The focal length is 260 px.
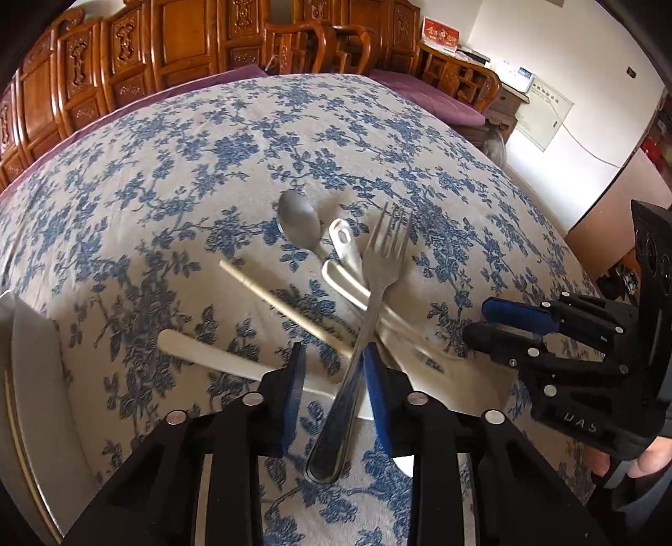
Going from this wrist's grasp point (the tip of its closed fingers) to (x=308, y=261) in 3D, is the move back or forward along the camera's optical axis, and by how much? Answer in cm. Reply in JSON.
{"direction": "forward", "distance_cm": 3.7}

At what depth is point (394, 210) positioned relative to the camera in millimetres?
207

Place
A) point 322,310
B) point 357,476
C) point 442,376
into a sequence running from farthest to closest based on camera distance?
point 322,310 → point 442,376 → point 357,476

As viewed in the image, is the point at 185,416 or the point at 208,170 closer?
the point at 185,416

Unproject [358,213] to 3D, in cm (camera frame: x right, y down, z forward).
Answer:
(1.8, -5.6, 19.7)

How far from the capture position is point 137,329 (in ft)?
0.407

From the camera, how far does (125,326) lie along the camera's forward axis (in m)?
0.123

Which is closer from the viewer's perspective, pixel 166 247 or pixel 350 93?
pixel 166 247

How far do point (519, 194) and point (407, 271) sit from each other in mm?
266

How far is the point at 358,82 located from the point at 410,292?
0.484 metres

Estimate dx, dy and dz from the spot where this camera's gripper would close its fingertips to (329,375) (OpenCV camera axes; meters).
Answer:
(-0.003, 0.014, 0.003)

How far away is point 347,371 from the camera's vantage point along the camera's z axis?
13.5 centimetres

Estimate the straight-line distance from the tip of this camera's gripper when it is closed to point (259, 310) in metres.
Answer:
0.051

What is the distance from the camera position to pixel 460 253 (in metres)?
0.195

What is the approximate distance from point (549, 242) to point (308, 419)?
1.096 ft

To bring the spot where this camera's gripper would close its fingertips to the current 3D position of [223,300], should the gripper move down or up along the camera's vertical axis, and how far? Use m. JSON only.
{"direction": "up", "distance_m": 0.026}

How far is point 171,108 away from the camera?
0.906 ft

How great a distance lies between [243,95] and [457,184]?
0.342m

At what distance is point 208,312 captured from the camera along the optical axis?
13.9cm

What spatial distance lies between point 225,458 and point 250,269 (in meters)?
0.123

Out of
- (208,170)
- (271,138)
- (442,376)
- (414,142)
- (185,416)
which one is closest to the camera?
(185,416)

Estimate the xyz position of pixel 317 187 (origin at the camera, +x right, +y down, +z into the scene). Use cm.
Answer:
(-1.5, -8.2, 20.6)

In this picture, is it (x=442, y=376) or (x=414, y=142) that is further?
(x=414, y=142)

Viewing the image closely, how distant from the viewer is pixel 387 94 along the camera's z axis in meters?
0.389

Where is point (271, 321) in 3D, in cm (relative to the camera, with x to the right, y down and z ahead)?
(-3.7, 2.1, 14.3)

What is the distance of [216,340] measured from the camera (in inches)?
5.20
